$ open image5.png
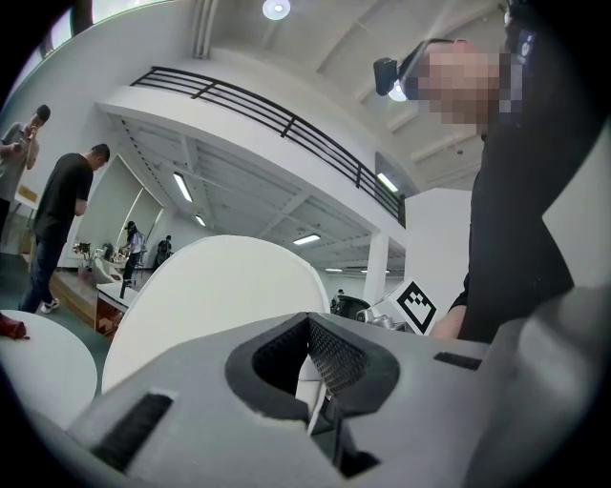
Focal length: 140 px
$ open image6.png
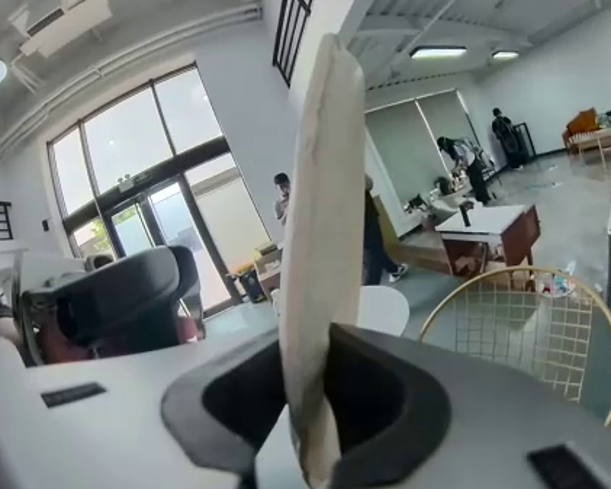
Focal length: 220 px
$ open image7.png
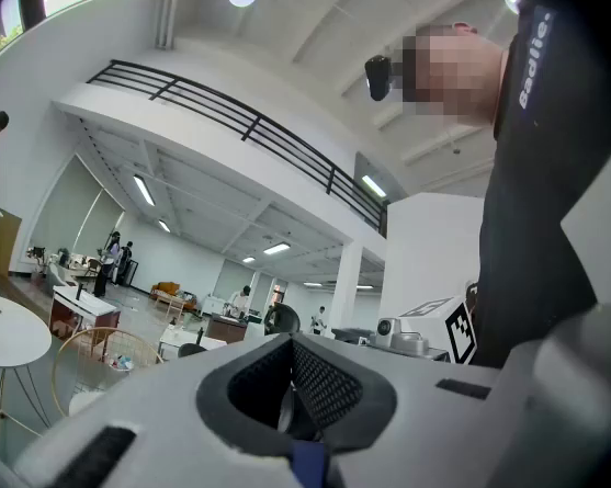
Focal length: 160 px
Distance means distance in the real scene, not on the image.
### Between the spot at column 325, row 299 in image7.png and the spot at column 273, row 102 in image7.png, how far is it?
About 21.1 feet.

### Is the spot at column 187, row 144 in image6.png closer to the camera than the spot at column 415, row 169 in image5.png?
Yep.

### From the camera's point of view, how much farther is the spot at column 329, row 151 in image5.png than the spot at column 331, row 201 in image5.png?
About 1.1 feet.

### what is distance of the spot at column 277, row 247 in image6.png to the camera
About 10.6 feet.

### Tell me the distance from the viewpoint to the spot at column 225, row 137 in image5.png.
About 4.2 feet.

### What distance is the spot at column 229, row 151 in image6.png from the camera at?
About 11.1 feet.

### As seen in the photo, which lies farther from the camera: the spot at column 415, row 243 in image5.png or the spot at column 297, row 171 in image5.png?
The spot at column 415, row 243 in image5.png.

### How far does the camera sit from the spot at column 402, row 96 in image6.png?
About 12.4 feet.

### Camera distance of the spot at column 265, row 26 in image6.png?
About 9.5 feet.

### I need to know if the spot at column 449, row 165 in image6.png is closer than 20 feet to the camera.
Yep.

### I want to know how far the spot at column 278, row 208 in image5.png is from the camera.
About 10.2 feet.

